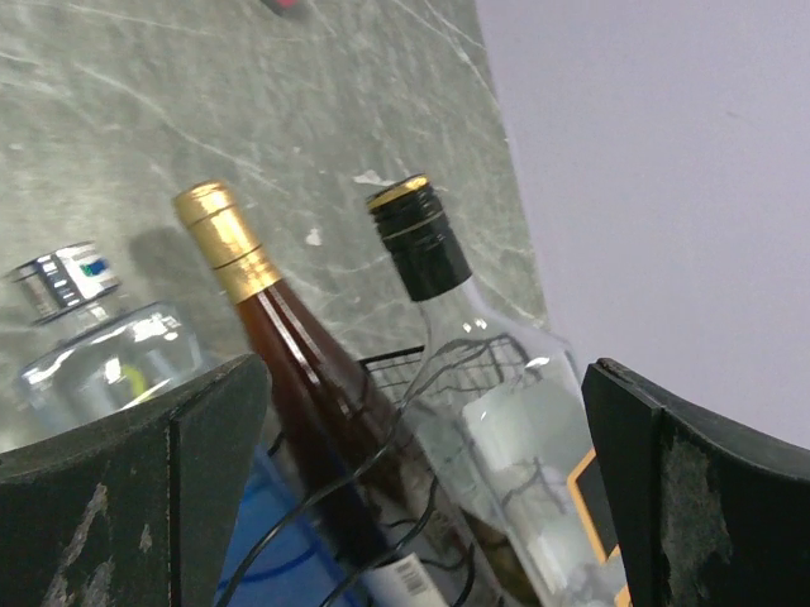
From the camera's view, which of the two is not the leftmost: the gold foil cap at column 229, row 240 or the black cap at column 424, row 244? Format: JSON
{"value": "the black cap"}

If the image were wrongly displayed as its mirror image, which way would one look from the black cap at column 424, row 244 to find the gold foil cap at column 229, row 240, left or right? Format: JSON
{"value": "right"}

